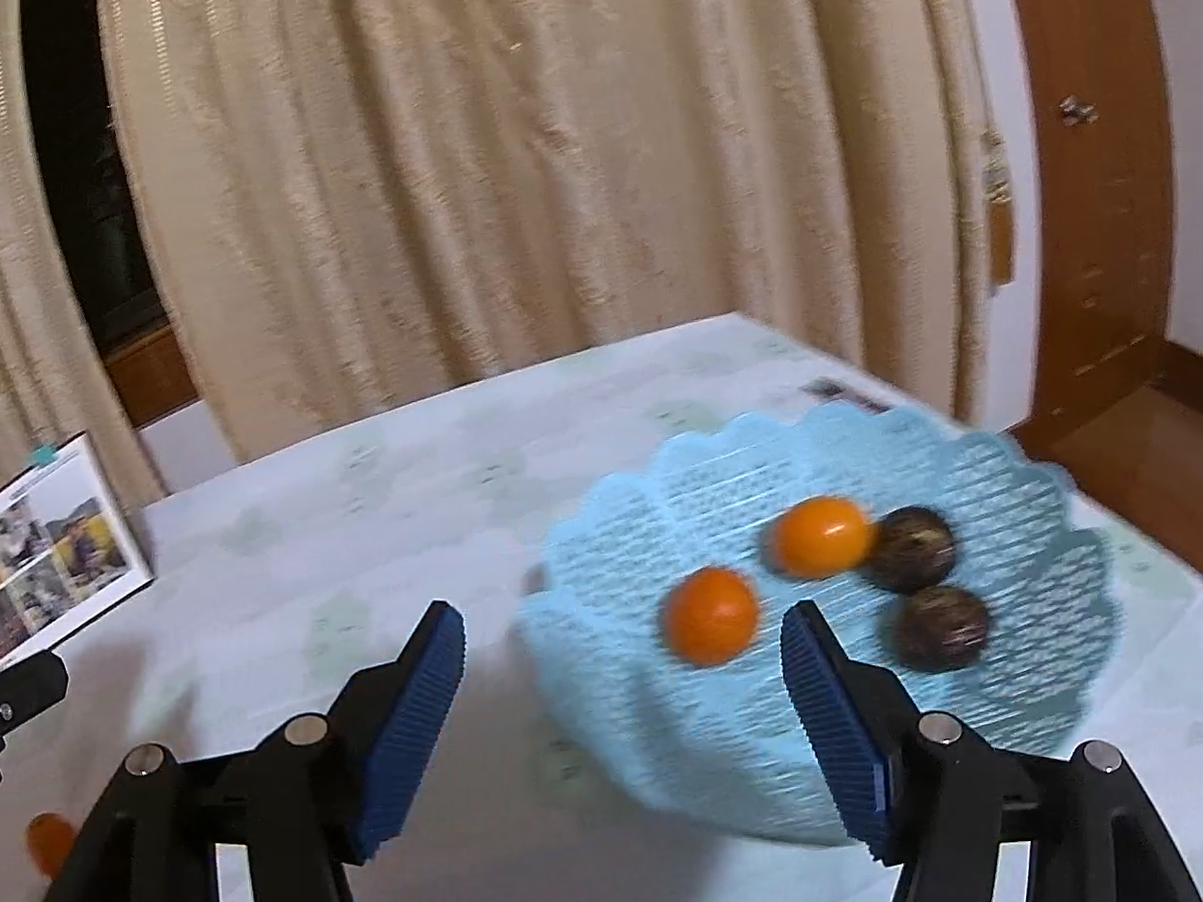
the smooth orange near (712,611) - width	3.9 cm
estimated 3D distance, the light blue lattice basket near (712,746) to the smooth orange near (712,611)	5.0 cm
